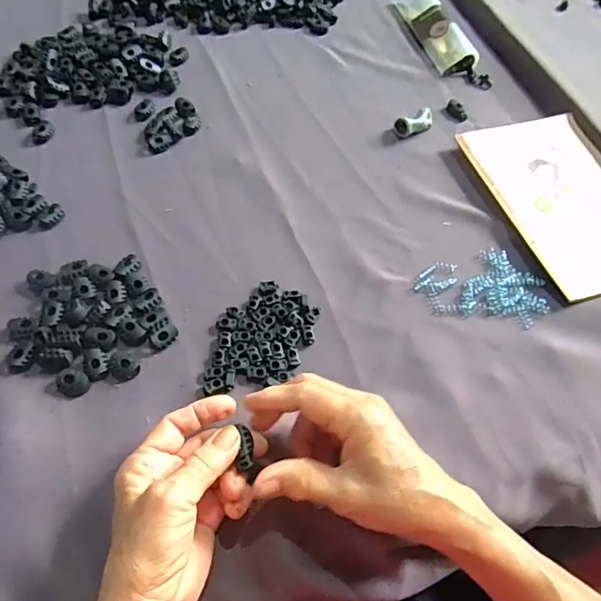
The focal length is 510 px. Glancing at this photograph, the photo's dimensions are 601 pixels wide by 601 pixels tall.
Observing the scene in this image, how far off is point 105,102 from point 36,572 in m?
0.431

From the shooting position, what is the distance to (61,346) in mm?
363

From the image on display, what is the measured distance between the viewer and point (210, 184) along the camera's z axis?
0.479 m

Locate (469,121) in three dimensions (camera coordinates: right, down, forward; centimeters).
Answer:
(18.6, -19.7, 56.3)

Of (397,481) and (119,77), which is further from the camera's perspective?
(119,77)

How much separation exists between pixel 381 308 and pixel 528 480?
0.547 feet

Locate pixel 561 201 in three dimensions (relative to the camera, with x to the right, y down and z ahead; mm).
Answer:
(250, -94, 483)

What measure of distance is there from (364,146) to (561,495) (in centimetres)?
36.3

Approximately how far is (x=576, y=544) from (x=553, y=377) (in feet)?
1.469

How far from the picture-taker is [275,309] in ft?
1.319

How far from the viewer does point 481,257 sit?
45.4 centimetres

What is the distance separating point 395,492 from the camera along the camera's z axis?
0.891 ft

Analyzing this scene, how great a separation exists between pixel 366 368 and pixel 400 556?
0.431 feet

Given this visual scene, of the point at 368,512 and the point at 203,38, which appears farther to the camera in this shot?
the point at 203,38

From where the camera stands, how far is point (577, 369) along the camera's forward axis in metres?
0.389

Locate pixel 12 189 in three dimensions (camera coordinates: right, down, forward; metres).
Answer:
(-0.249, -0.096, 0.445)

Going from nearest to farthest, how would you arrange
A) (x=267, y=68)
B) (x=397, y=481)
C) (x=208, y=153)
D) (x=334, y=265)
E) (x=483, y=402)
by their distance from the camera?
(x=397, y=481) < (x=483, y=402) < (x=334, y=265) < (x=208, y=153) < (x=267, y=68)

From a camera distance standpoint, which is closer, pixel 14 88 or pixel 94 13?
pixel 14 88

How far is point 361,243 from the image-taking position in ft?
1.492

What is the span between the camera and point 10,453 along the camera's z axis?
0.322 m

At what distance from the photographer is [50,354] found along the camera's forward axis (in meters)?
0.361

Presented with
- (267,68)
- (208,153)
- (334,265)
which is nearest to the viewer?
(334,265)

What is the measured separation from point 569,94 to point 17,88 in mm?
583
